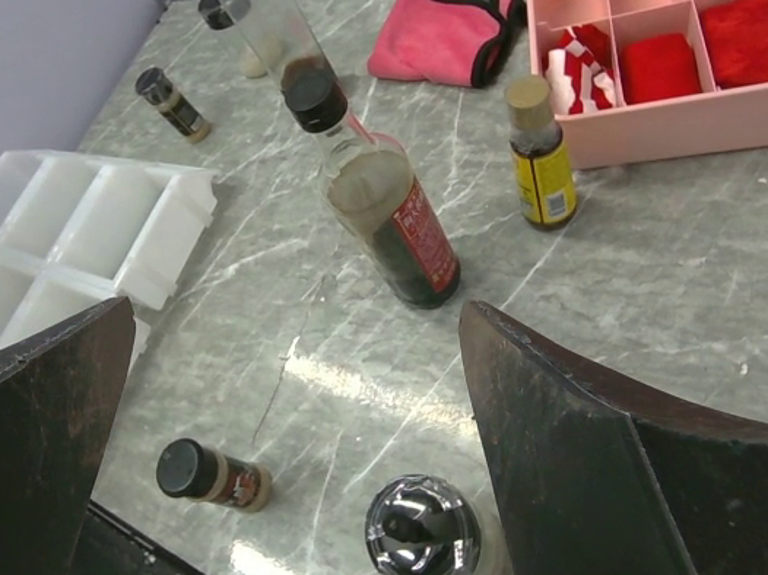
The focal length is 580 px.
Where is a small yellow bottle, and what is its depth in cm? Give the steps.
Location: (538, 142)
Edges: (514, 158), (565, 148)
Size in the image = √((565 − 514)² + (158 − 148)²) = 52 px
True size ≈ 3.6 cm
Distance = focal length × true size / size in the image = 580 × 3.6 / 52 = 40.2 cm
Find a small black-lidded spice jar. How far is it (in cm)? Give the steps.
Location: (196, 472)
Edges: (209, 501), (219, 451)
Size in the image = √((219 − 209)² + (501 − 451)²) = 51 px
True size ≈ 3.5 cm
Distance = focal length × true size / size in the image = 580 × 3.5 / 51 = 39.8 cm
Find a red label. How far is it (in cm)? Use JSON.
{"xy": [416, 222], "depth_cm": 40.0}
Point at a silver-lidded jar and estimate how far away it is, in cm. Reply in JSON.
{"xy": [434, 543], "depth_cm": 30.6}
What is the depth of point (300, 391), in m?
0.51
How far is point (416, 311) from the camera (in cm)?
50.3
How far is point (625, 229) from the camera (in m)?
0.46
